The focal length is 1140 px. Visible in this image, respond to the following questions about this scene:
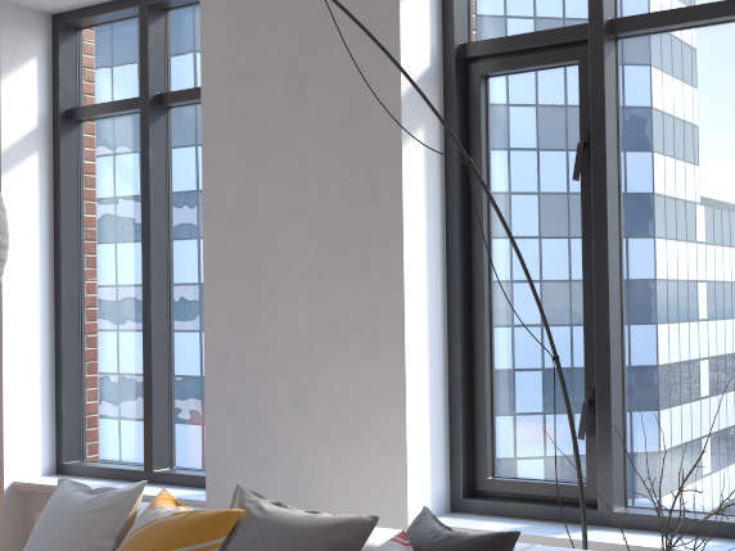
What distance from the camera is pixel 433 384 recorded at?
14.9 feet

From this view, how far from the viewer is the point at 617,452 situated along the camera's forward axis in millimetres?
4311

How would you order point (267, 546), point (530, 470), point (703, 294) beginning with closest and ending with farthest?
point (267, 546) → point (703, 294) → point (530, 470)

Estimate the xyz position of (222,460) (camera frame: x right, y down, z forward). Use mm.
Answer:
(-615, 787, 4812)

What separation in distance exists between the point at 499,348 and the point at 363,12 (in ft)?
4.76

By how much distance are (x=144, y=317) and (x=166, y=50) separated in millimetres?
1335

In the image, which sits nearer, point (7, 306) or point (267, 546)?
point (267, 546)

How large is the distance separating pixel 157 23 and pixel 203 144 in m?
1.03

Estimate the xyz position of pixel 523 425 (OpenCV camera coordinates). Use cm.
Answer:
(62, 60, 459)

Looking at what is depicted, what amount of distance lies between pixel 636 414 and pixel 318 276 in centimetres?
134

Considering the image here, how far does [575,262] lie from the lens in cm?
449

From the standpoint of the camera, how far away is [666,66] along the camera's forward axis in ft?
14.2

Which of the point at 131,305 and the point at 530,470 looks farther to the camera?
the point at 131,305

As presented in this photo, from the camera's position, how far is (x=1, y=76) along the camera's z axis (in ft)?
18.5

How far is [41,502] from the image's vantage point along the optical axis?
561cm

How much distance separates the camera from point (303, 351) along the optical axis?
4600mm

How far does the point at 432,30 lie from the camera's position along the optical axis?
4.62 metres

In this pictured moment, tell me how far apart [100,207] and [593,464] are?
9.51ft

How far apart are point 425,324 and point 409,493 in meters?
0.66

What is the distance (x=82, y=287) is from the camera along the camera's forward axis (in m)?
5.93

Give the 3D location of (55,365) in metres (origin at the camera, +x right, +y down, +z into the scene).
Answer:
(-1.62, 0.47, 5.85)

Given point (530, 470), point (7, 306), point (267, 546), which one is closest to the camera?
point (267, 546)
